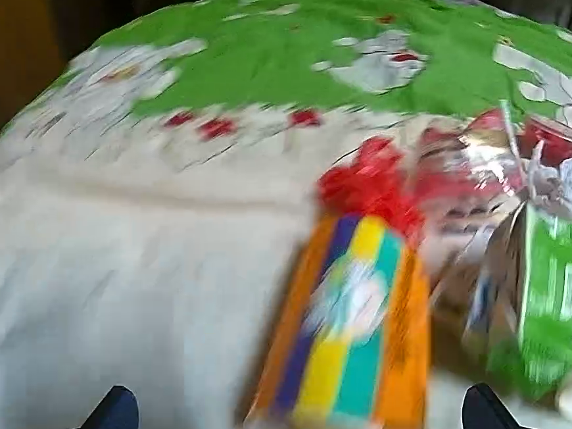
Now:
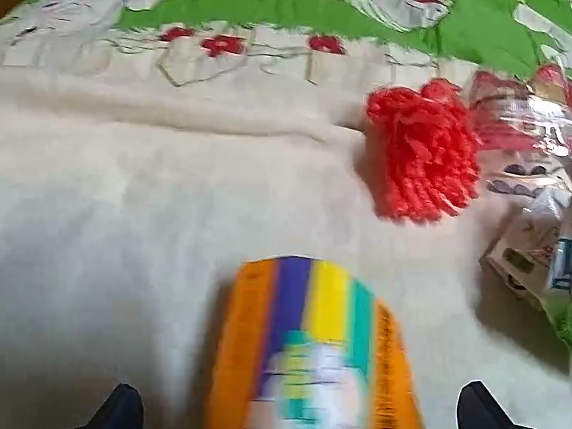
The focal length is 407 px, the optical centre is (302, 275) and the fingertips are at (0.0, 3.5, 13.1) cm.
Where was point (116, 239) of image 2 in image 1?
[128, 298]
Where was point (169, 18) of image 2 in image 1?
[174, 104]
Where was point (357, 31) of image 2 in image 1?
[335, 100]
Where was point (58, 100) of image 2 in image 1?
[83, 188]
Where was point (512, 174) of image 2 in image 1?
[463, 216]
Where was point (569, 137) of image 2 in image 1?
[511, 176]
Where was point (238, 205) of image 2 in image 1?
[222, 269]
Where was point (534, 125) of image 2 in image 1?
[471, 172]
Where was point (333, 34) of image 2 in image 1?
[313, 106]
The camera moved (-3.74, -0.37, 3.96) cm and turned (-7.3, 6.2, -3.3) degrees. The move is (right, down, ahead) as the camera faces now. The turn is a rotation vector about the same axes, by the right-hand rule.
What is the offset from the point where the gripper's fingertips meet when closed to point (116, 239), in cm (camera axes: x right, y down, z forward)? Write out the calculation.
Match in image 1: (128, 298)
Lens distortion: noticeable, but triangulation still works here
Without the rotation = (128, 298) rotated by (7.3, -6.2, 3.3) degrees = (73, 234)
Shift in x = 73 - 116 = -43 px
Pixels from centre = 73 - 302 = -229 px
Depth = (focal length * move right - pixels from centre * move ahead) / shift = (407 * (-3.74) - (-229) * 3.96) / (-43) = (-1522.18 - (-906.84)) / (-43) = -615.34 / (-43) = 14.3 cm
Right of the camera ≈ -7.1 cm
Down from the camera ≈ -1.4 cm
From the fingertips = (right, down, depth) - fingertips = (-7.1, -1.4, 14.3) - (0.0, 3.5, 13.1) = (-7.1, -4.9, 1.2) cm
Between the fingers? no
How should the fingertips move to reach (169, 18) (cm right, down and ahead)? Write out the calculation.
Match in image 1: (174, 104)
Lens distortion: too large to triangulate
Depth ≈ 24.1 cm
Right of the camera ≈ -9.7 cm
Down from the camera ≈ -18.6 cm
From the fingertips = (right, down, depth) - fingertips = (-9.7, -18.6, 24.1) - (0.0, 3.5, 13.1) = (-9.7, -22.1, 11.0) cm
Between the fingers? no
